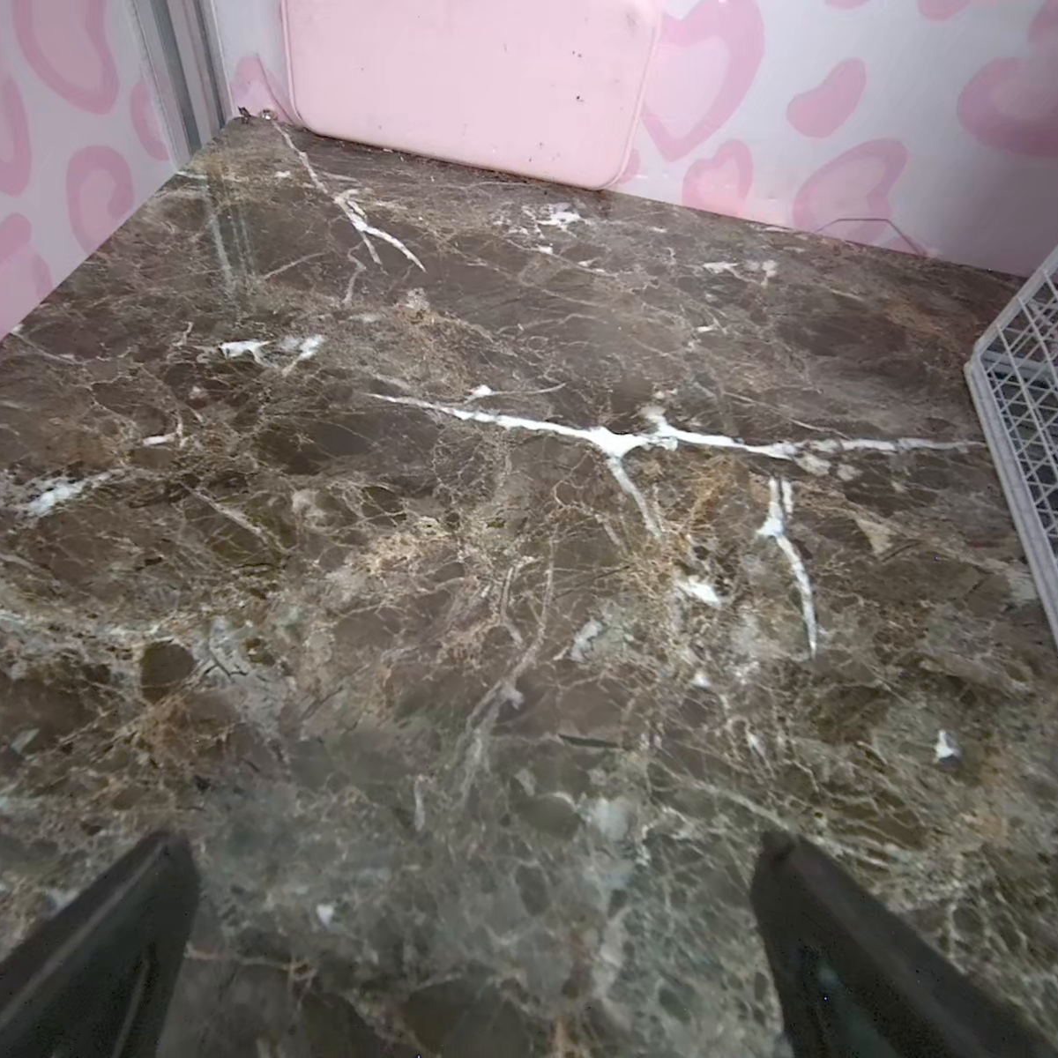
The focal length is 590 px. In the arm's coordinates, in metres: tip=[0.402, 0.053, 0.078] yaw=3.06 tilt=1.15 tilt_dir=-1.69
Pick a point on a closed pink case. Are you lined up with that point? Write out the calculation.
Closed pink case: at (461, 83)
Where the gripper would land if it went straight down: (455, 922)
Gap right in the image ≈ -0.004 m
Gap up in the image ≈ 0.372 m
Image right, in the arm's axes = (cos(yaw), sin(yaw)) = (cos(3.06), sin(3.06)) = (-0.997, 0.082)
Image up, in the arm's axes = (-sin(yaw), cos(yaw)) = (-0.082, -0.997)
Move = gap right * image right + gap up * image up = -0.004 * (-0.997, 0.082) + 0.372 * (-0.082, -0.997) = (-0.027, -0.371) m
New position = tip + move = (0.402, 0.053) + (-0.027, -0.371) = (0.375, -0.318) m
Distance to move = sqrt((-0.027)^2 + (-0.371)^2) = 0.372 m
Lined up (within 0.02 m)? 0.372 >= 0.02, so no
